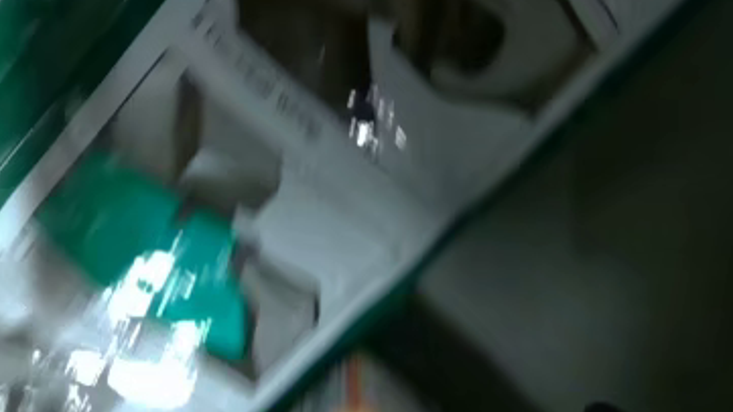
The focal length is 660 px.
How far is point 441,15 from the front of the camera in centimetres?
10.1

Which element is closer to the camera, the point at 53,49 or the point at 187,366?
the point at 53,49

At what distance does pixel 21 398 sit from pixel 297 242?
0.197 feet

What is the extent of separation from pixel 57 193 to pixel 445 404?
0.277 feet

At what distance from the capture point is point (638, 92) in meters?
0.116

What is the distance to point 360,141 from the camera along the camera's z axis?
0.347 ft

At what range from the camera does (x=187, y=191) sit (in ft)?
0.345

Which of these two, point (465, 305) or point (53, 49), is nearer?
point (53, 49)

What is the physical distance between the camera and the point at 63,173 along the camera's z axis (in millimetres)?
102

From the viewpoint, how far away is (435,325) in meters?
0.128

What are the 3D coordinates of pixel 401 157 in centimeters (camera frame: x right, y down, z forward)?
(0.5, -0.8, 10.8)

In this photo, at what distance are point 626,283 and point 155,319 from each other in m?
0.086

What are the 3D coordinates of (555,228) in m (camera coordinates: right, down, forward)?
(0.033, 0.004, 0.124)

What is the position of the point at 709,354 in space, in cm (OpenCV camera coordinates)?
(6.4, 2.8, 13.6)

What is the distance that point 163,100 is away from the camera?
10.0cm

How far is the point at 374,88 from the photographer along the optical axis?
0.340 feet

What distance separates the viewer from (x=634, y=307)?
0.431ft

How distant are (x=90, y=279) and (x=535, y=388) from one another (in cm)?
8.8

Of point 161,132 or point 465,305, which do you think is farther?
point 465,305

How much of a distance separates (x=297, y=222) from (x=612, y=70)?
0.181 feet

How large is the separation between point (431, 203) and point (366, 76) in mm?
25
